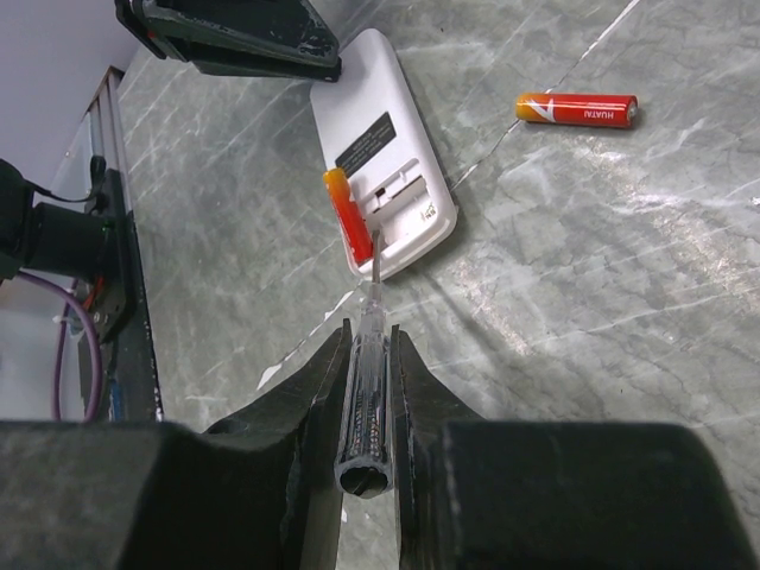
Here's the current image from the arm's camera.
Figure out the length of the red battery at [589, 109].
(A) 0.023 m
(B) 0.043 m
(B) 0.043 m
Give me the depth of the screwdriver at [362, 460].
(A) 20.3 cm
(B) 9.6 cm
(B) 9.6 cm
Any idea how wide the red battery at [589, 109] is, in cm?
1.0 cm.
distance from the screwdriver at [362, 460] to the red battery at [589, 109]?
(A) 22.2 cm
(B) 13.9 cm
(B) 13.9 cm
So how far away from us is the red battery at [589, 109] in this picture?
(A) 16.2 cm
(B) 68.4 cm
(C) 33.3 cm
(A) 16.2 cm
